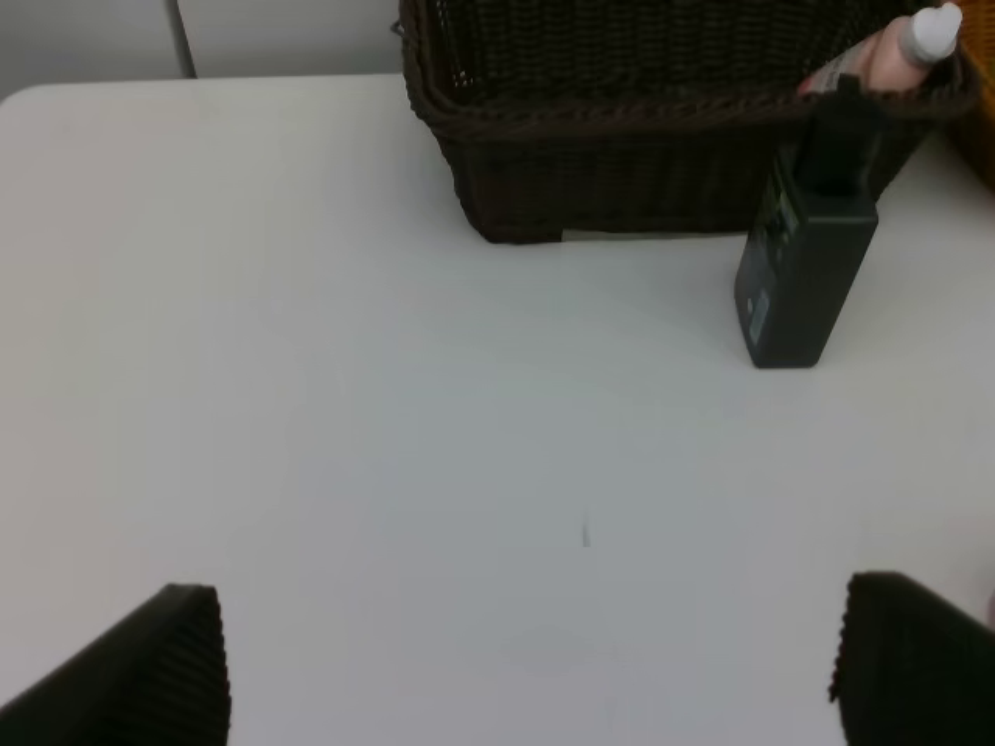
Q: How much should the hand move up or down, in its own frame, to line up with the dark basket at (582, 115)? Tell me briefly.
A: 14 millimeters up relative to the gripper axis.
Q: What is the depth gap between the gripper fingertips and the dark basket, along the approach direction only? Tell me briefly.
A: Roughly 366 millimeters ahead of the tips.
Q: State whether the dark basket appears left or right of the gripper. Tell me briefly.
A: I'd say right.
